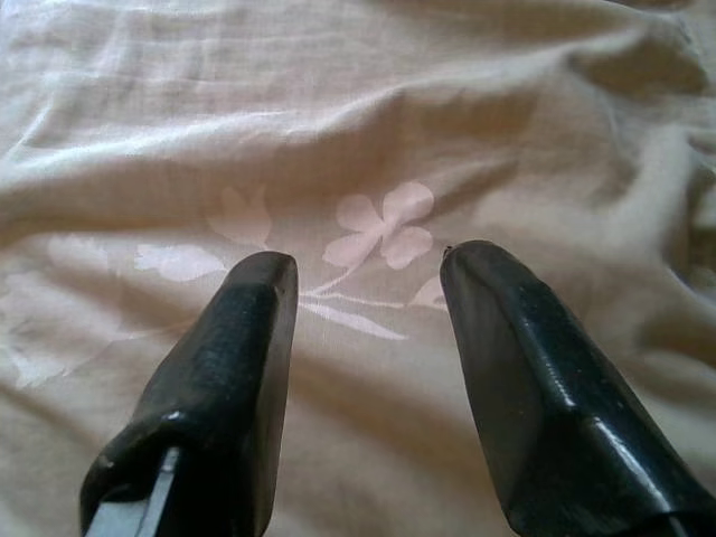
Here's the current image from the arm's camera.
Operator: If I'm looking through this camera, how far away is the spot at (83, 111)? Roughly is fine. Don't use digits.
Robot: One hundred eighty-nine millimetres
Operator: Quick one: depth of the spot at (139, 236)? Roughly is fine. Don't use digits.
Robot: One hundred eighty millimetres
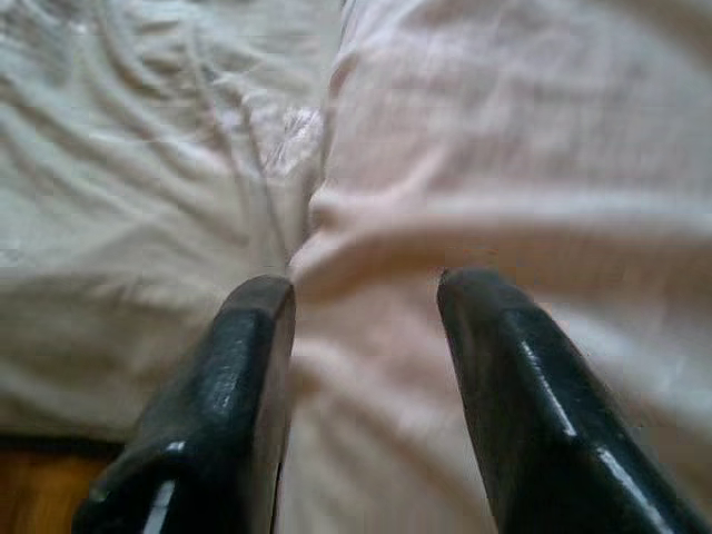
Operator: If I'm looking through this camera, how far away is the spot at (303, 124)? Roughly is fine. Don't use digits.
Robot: Three hundred twenty millimetres
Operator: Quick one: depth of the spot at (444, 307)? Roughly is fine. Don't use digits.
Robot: One hundred seven millimetres
